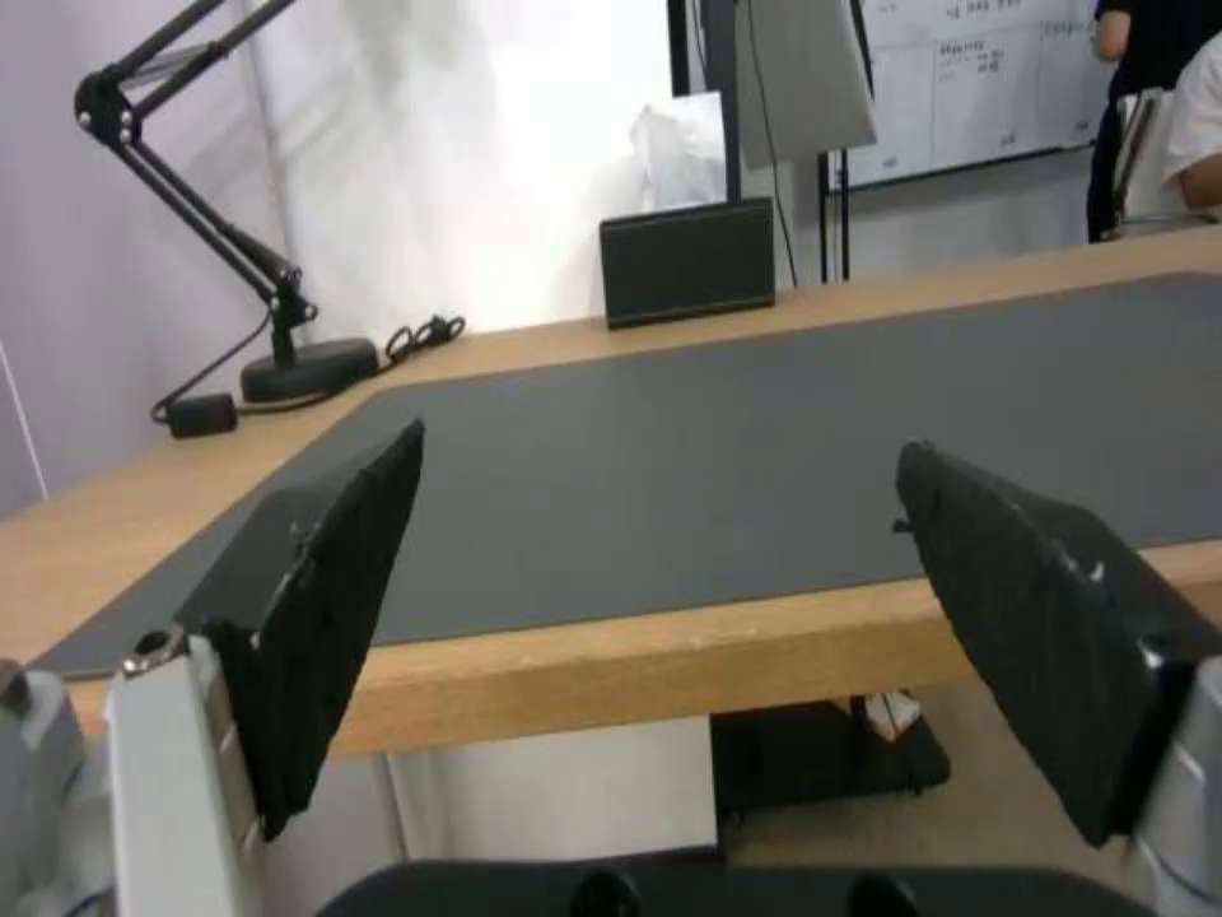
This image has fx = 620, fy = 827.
| lens-to-white tissue located at (676, 131) distance (inches) | 29.4 |
| width across the white tissue located at (676, 131) (inches) | 4.1 |
